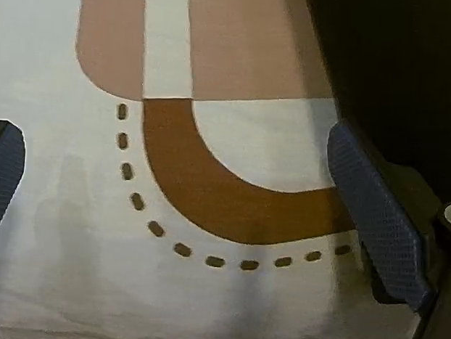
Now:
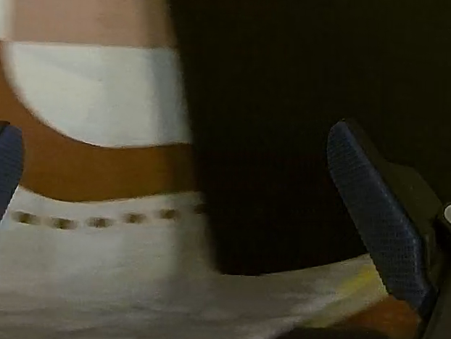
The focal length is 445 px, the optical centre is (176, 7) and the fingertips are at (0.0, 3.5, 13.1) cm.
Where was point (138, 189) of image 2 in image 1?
[316, 229]
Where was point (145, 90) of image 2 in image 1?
[316, 137]
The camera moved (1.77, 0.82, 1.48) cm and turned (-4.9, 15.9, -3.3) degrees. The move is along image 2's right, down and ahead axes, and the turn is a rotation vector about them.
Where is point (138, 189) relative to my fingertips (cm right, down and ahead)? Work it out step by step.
Same point in image 1: (316, 229)
Lens distortion: too large to triangulate
Estimated depth: about 14.1 cm
Right of the camera: about -1.3 cm
Down from the camera: about 6.2 cm
From the fingertips = (right, down, depth) - fingertips = (-1.3, 6.2, 14.1) - (0.0, 3.5, 13.1) = (-1.3, 2.7, 1.0) cm
Would closing now pinch that exact spot? no
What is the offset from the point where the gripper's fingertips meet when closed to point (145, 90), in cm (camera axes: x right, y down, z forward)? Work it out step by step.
Same point in image 1: (316, 137)
Lens distortion: too large to triangulate
Estimated depth: about 16.1 cm
Right of the camera = (x - centre x) * depth / focal length = (145 - 176) * 16.1 / 445 = -1.1 cm
Down from the camera = (y - centre y) * depth / focal length = (90 - 7) * 16.1 / 445 = 3.0 cm
From the fingertips = (right, down, depth) - fingertips = (-1.1, 3.0, 16.1) - (0.0, 3.5, 13.1) = (-1.1, -0.5, 3.0) cm
Would closing now pinch that exact spot? no
